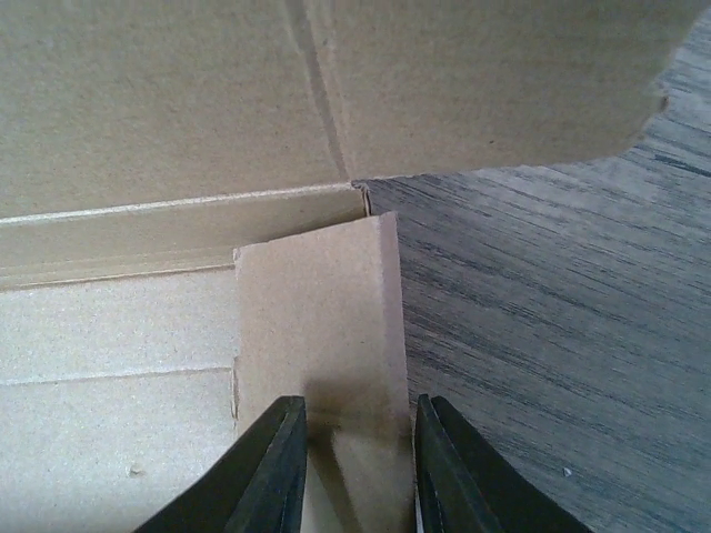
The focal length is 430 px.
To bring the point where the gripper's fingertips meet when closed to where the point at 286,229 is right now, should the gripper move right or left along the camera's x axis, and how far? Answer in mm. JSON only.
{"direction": "left", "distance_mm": 18}

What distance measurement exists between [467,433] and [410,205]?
0.08m

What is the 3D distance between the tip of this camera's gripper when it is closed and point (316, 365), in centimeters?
1.6

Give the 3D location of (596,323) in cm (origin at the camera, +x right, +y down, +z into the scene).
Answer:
(7.5, 1.8, 13.3)

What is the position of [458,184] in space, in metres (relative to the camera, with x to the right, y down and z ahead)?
(0.034, -0.027, 0.142)

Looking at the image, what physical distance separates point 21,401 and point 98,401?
1.11 inches

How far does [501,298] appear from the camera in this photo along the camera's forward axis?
0.447ft

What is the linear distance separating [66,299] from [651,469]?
0.20 meters

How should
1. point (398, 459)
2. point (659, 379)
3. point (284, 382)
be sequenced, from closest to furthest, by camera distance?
1. point (398, 459)
2. point (284, 382)
3. point (659, 379)

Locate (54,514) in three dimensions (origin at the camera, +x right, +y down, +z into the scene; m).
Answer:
(-0.099, 0.082, 0.142)

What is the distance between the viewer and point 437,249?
14.0cm

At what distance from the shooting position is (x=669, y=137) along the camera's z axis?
13.7cm

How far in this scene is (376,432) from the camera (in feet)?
0.28

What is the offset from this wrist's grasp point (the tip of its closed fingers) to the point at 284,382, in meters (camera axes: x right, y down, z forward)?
(-0.019, -0.005, 0.013)

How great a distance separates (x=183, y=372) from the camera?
0.14 meters

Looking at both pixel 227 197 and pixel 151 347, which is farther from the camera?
pixel 151 347

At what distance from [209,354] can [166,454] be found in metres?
0.04

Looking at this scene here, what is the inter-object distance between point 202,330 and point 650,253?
14.5 centimetres

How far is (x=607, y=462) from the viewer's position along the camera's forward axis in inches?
5.04

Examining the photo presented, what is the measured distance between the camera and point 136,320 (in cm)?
14.6

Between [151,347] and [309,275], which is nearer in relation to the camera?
[309,275]

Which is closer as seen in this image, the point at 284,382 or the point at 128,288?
the point at 284,382

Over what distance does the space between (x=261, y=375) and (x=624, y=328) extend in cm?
11.0

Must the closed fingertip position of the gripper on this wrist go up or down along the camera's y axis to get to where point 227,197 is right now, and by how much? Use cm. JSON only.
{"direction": "up", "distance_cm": 4.8}

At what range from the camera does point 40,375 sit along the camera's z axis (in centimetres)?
14.8

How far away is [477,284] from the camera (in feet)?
0.45

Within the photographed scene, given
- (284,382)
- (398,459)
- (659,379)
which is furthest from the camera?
(659,379)
